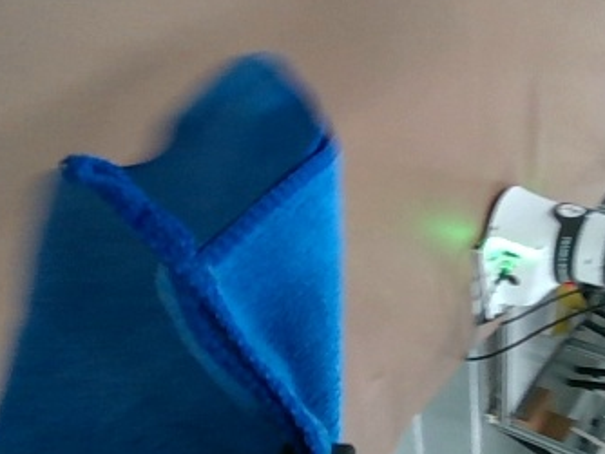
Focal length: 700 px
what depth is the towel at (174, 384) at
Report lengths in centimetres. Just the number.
17.1
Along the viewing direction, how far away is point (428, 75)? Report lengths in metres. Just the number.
0.883
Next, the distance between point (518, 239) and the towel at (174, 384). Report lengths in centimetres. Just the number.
98.3
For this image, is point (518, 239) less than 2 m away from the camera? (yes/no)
Yes.
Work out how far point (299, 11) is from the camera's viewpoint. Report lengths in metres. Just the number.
0.680
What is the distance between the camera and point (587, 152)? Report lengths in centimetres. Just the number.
143.5
